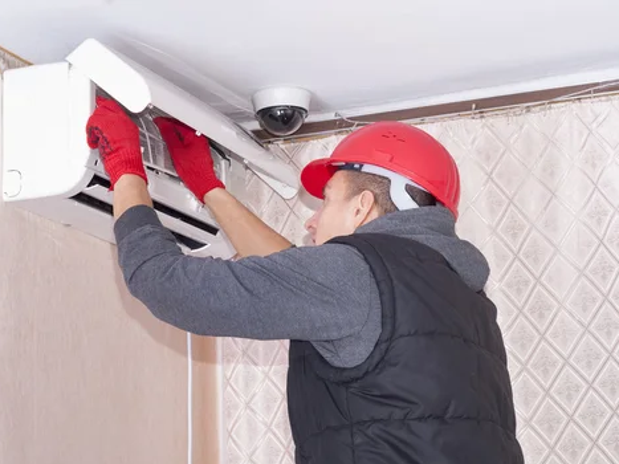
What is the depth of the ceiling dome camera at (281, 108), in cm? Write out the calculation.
Edge pixels: (251, 101), (310, 101)
Physical span ≈ 14.1 cm
Span in pixels = 310 - 251 = 59 px
Focal length ≈ 990 px
Distance from the camera = focal length * physical span / span in pixels = 990 * 14.1 / 59 = 236.6 cm
